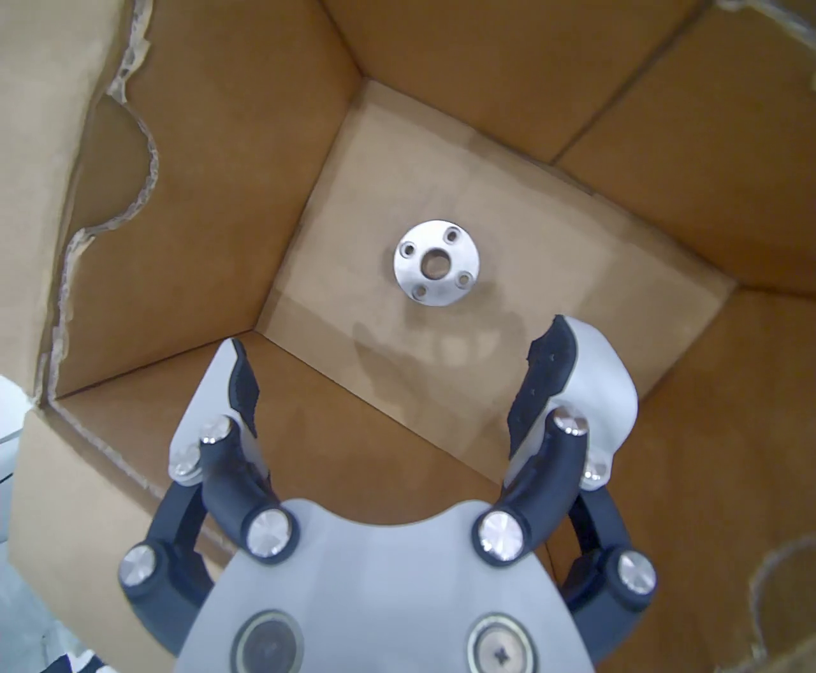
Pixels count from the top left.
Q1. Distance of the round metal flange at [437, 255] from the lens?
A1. I'd estimate 21.7 cm.

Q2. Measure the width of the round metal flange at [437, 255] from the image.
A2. Just about 5.8 cm.

